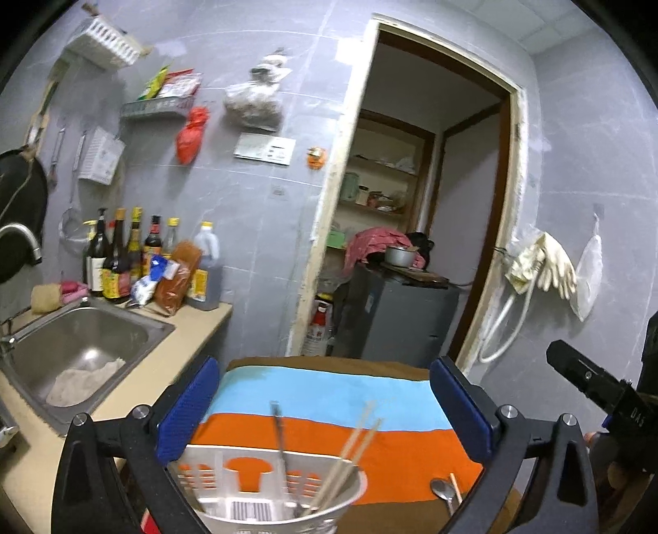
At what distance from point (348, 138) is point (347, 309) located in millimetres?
1156

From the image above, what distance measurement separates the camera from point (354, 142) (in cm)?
189.9

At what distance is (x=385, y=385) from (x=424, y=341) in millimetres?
910

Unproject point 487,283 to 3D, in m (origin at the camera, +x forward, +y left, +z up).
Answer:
(0.884, -0.662, 0.014)

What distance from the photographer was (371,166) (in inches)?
77.73

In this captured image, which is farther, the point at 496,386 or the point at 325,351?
the point at 325,351

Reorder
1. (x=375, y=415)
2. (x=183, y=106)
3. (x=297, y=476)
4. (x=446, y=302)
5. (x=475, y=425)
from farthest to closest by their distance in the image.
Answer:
1. (x=446, y=302)
2. (x=183, y=106)
3. (x=375, y=415)
4. (x=297, y=476)
5. (x=475, y=425)

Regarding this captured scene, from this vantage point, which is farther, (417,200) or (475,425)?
(417,200)

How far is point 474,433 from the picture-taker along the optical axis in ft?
0.201

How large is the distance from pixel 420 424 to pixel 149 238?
887 mm

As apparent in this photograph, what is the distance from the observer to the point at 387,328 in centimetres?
124.7

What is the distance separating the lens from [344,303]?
173.0 cm

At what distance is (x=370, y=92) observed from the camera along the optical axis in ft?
5.396

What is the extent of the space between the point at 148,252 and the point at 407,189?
2.025 metres

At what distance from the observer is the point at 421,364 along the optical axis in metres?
1.347

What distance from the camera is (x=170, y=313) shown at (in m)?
0.603

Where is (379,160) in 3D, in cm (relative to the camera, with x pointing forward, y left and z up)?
(194.9, -46.6, 107.9)
